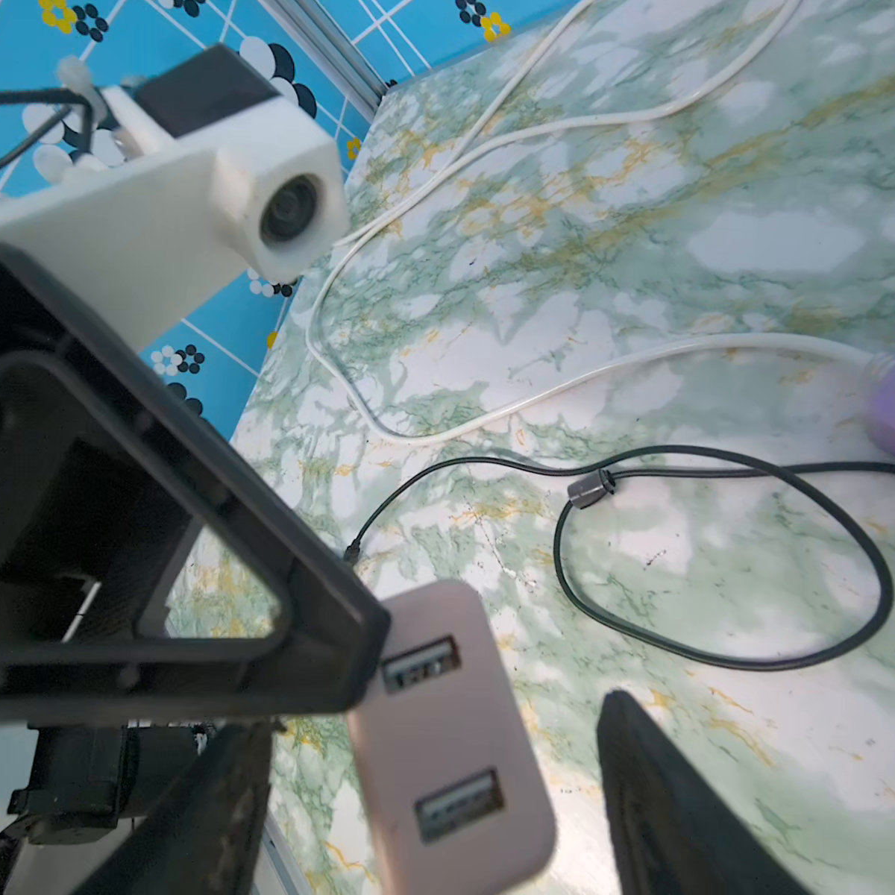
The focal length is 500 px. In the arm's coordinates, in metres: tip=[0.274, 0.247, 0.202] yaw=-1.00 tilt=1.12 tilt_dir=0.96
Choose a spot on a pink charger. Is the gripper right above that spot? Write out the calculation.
Pink charger: at (451, 784)
Spot straight below the gripper: (425, 723)
Gap right in the picture ~ 0.018 m
Gap up in the picture ~ -0.008 m
Picture right, in the arm's axes = (cos(yaw), sin(yaw)) = (cos(-1.00), sin(-1.00)) = (0.540, -0.841)
Picture up, in the arm's axes = (-sin(yaw), cos(yaw)) = (0.841, 0.540)
Move = gap right * picture right + gap up * picture up = 0.018 * (0.540, -0.841) + (-0.008) * (0.841, 0.540) = (0.003, -0.019) m
Target = tip + move = (0.274, 0.247) + (0.003, -0.019) = (0.277, 0.228) m
Length of the move = sqrt(0.003**2 + (-0.019)**2) = 0.019 m
Lined up (within 0.02 m)? 0.019 < 0.02, so yes
